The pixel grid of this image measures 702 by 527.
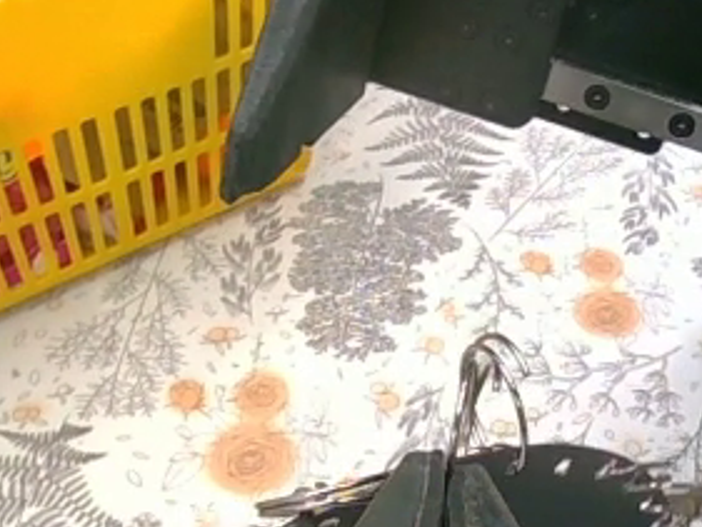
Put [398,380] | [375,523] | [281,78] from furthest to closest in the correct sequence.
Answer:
[398,380] → [281,78] → [375,523]

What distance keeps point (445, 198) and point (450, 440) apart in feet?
0.638

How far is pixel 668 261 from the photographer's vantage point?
589 mm

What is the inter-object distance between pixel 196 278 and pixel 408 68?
0.380 m

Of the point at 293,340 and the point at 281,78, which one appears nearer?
the point at 281,78

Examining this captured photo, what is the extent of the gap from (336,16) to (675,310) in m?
0.431

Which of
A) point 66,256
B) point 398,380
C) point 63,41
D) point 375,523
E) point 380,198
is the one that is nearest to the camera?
point 375,523

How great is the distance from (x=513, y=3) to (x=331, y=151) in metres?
0.465

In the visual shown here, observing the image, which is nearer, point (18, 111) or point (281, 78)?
point (281, 78)

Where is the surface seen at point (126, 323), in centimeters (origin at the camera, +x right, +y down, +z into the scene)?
(-12.4, 3.5, 56.3)

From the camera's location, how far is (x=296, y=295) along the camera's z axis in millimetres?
577

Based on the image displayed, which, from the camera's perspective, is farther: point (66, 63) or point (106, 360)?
point (106, 360)

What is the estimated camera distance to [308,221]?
0.624 metres

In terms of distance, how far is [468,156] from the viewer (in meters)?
0.669

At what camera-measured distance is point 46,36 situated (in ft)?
1.540

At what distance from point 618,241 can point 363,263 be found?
6.29 inches

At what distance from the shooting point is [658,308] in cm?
56.0

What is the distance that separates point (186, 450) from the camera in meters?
0.497

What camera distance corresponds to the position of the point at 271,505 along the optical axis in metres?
0.459

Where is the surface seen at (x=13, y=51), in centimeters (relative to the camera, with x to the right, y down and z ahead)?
(-14.9, -9.3, 46.5)

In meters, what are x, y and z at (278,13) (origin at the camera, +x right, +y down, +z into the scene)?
(-0.011, -0.040, 0.165)

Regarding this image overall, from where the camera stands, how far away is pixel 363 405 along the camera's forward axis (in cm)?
51.5

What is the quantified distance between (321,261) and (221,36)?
5.55 inches
